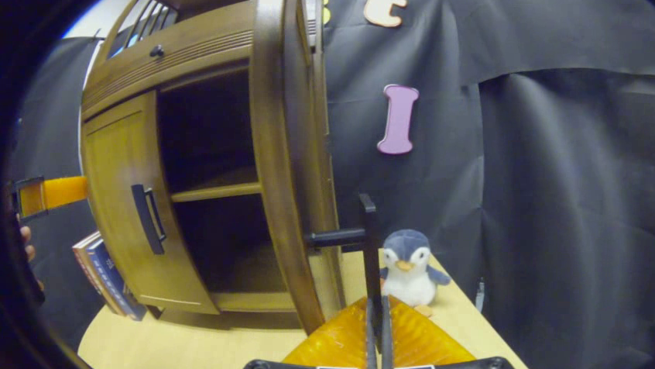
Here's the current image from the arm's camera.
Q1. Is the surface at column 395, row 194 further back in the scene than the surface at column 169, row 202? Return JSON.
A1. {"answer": true}

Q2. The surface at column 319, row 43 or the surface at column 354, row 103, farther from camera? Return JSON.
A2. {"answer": "surface at column 354, row 103"}

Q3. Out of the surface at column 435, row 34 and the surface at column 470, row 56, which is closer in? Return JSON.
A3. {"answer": "surface at column 470, row 56"}

